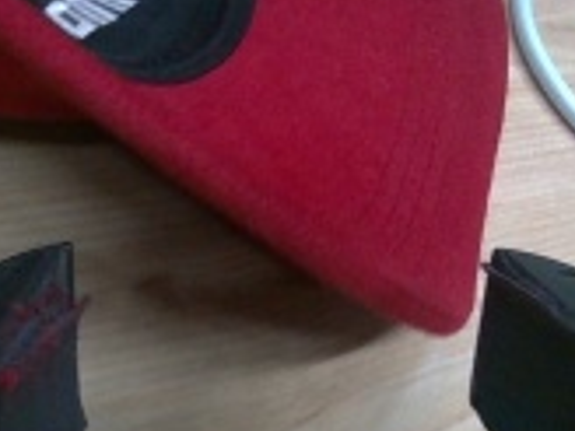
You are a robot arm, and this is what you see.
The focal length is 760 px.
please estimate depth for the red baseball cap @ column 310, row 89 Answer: approximately 18.4 cm
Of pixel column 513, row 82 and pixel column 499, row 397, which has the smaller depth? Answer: pixel column 499, row 397
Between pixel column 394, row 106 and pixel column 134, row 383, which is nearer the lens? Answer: pixel column 134, row 383
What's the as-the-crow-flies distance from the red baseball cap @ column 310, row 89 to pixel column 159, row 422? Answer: approximately 8.6 cm
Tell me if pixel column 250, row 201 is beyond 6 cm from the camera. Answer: yes
